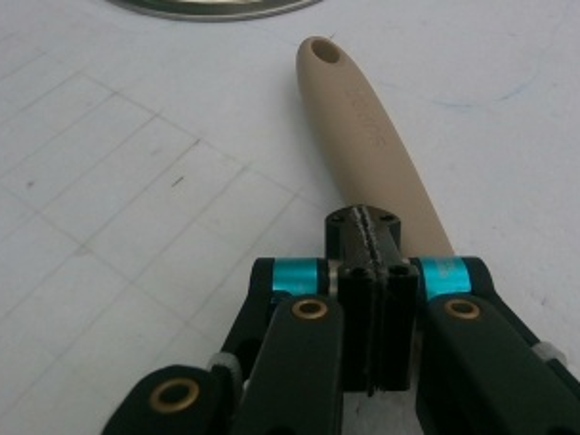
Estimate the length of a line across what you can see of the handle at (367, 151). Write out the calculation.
True span ≈ 1.9 cm
Edge pixels: (333, 169), (400, 136)
Apparent span = √((400 - 333)² + (169 - 136)²) = 75 px
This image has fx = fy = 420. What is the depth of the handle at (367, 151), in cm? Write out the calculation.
Distance from the camera = focal length · true span / apparent span = 420 · 1.9 / 75 = 10.6 cm
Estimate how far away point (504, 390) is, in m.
0.050
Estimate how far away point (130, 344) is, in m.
0.101
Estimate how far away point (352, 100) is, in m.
0.108
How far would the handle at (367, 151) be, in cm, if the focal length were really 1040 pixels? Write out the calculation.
Distance from the camera = focal length · true span / apparent span = 1040 · 1.9 / 75 = 26.3 cm
